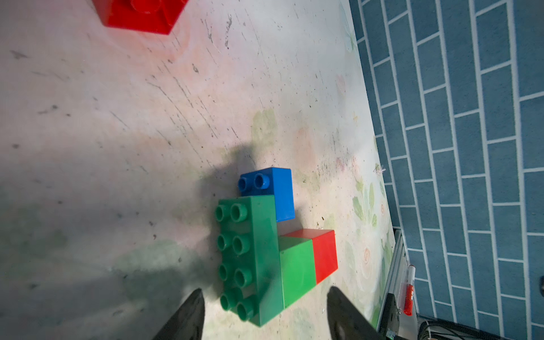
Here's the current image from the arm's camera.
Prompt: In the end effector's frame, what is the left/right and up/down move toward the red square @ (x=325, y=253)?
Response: 5cm right, then 2cm down

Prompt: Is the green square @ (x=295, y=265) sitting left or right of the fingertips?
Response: Right

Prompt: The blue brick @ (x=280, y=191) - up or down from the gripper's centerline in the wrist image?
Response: Up

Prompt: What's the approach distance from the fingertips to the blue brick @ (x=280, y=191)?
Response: 4cm

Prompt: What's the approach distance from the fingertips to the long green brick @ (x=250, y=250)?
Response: 1cm

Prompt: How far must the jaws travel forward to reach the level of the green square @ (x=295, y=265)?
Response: 2cm

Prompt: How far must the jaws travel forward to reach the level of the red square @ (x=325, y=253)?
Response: 4cm

